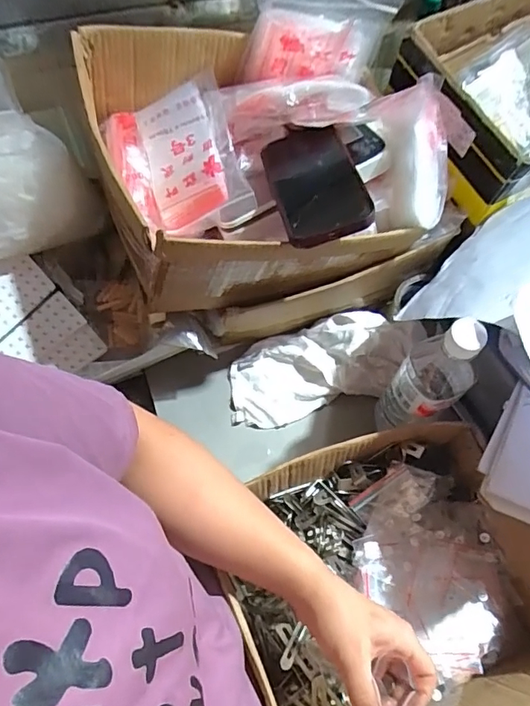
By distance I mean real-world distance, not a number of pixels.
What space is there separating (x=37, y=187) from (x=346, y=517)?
1.550 feet

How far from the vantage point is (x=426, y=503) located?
0.478 m

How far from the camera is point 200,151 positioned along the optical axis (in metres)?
0.525

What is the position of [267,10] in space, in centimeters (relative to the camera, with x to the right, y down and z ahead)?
(0.4, -33.9, 55.2)

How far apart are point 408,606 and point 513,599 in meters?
0.122

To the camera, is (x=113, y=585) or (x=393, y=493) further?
(x=393, y=493)

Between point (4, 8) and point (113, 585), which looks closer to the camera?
point (113, 585)

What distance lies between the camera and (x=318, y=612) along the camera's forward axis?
14.02 inches

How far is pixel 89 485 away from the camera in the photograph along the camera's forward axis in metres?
0.267

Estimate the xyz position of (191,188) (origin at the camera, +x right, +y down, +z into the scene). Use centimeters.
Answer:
(-7.1, -15.7, 51.5)

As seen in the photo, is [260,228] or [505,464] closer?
[505,464]

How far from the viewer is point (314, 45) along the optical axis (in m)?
0.563

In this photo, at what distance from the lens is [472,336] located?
41.8 centimetres

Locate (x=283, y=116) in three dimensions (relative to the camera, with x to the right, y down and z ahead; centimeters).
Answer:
(2.0, -23.3, 53.5)

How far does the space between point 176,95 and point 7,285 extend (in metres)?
0.274

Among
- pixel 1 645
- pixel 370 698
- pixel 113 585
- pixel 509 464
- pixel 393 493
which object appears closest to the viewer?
pixel 1 645

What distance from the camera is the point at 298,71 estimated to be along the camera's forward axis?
59.3 centimetres

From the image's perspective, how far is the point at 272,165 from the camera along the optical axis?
0.580m

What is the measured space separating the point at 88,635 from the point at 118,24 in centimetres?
55.7

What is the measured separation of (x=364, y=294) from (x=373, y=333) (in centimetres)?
5.1

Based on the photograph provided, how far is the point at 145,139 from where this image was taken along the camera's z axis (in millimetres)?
561

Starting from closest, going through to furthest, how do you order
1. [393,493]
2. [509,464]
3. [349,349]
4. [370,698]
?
[370,698]
[509,464]
[393,493]
[349,349]

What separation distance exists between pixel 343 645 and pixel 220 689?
97mm
